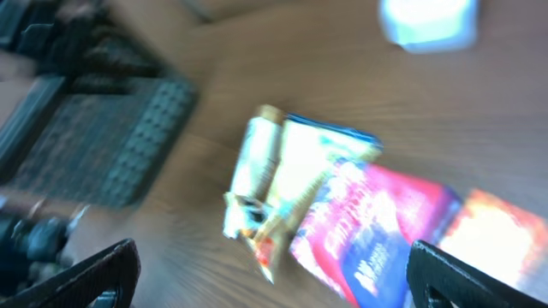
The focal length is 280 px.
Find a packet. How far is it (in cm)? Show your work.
Location: (379, 209)
Edge pixels: (335, 290), (403, 175)
Size in pixels = √((403 - 335)² + (290 - 175)²) = 134 px
Physical size ≈ 12.8 cm
Depth = focal length · physical size / size in pixels = 280 · 12.8 / 134 = 26.7 cm
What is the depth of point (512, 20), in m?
0.32
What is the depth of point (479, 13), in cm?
34.8
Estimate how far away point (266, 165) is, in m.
0.43
